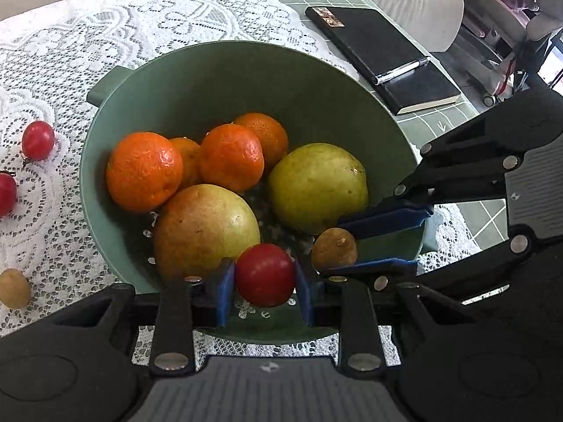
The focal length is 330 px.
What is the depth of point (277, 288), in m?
0.14
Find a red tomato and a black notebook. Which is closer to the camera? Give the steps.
Red tomato: pixel (264, 274), depth: about 14.2 cm
Black notebook: pixel (381, 53), depth: about 38.5 cm
Depths: 14.2 < 38.5
Closer to the camera: red tomato
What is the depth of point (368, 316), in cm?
8.1
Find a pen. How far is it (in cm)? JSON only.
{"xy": [401, 64], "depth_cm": 38.1}
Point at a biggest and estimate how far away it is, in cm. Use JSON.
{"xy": [144, 170], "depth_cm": 16.2}
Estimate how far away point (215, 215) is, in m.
0.17
